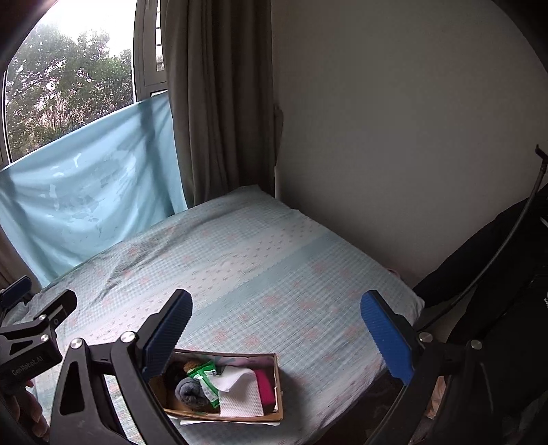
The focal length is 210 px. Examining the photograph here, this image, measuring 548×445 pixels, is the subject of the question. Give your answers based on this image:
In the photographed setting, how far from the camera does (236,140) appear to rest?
1.063 m

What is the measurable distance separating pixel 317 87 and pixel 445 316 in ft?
3.555

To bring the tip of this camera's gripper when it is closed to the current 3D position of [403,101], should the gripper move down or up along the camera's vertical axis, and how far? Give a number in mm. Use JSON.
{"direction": "up", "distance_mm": 485}

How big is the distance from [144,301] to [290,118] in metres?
1.054

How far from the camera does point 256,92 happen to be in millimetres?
921

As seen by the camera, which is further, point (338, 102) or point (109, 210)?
point (109, 210)

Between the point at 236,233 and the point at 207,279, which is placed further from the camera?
the point at 236,233

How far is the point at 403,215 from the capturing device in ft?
2.309

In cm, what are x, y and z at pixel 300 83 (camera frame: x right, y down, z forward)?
(12.4, -71.1, 79.7)

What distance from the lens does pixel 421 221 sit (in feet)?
2.120

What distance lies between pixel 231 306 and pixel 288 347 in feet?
0.729

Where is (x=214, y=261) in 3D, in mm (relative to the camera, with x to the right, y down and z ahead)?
(-229, 105, 769)

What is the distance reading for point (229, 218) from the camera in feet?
3.148

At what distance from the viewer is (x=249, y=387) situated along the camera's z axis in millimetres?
380

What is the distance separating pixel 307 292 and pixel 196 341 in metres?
0.384

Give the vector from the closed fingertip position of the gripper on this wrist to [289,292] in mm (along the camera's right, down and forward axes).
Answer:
(49, 157, 540)

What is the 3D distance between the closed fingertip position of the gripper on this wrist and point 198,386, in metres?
0.448

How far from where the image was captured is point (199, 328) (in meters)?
0.562

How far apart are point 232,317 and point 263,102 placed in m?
1.038

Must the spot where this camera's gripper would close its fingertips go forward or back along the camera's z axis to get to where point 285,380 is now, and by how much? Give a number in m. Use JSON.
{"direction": "forward", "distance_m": 0.316}

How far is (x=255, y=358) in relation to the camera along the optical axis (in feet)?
1.397

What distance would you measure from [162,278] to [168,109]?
2.755ft

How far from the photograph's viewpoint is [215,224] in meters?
0.922

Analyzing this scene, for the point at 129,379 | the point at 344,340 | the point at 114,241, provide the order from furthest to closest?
the point at 114,241 → the point at 344,340 → the point at 129,379

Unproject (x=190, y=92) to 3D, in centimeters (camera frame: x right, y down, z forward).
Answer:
(-36.0, -60.9, 70.0)

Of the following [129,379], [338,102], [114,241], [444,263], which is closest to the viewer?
[129,379]
